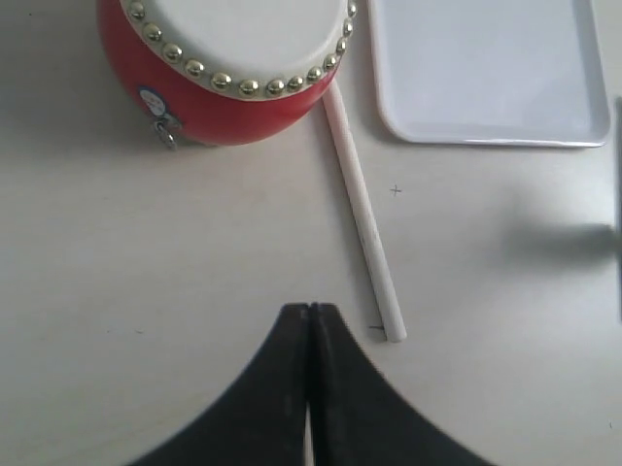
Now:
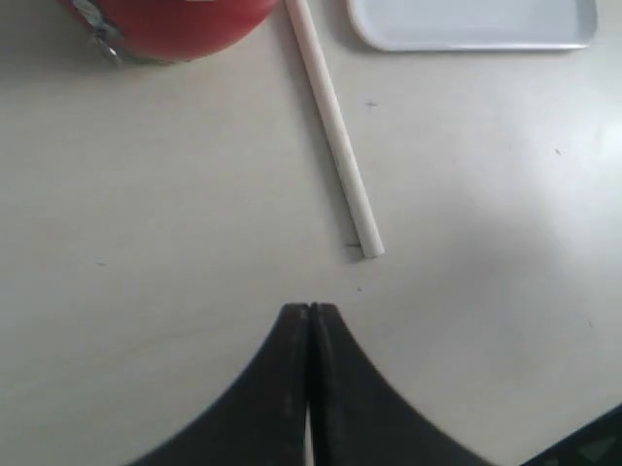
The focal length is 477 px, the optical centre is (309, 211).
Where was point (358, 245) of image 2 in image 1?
[381, 327]
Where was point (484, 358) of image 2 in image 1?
[505, 452]
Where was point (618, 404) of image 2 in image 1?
out of view
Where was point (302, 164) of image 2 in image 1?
[330, 244]
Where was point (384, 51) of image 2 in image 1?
[409, 142]
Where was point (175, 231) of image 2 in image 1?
[207, 304]
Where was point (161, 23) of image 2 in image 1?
[220, 117]
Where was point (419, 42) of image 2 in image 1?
[442, 135]
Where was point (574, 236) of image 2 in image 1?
[594, 327]
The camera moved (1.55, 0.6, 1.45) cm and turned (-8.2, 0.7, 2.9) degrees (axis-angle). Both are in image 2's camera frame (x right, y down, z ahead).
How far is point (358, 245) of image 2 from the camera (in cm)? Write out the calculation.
In image 1: (381, 327)
Lens distortion: small
With the camera's turn undone = (381, 327) rotated by (8.2, -0.7, -2.9) degrees = (377, 253)
Parallax in x = 377 − 358 = 19 px
Pixels from centre = 377 − 309 = 68 px
Depth = (focal length × move right − pixels from centre × move ahead) / parallax = (477 × 1.55 − 68 × 1.45) / 19 = (739.35 − 98.6) / 19 = 640.75 / 19 = 33.7 cm
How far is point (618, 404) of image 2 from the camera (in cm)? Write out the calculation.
In image 1: out of view, so can't triangulate
Estimated depth ≈ 43.7 cm
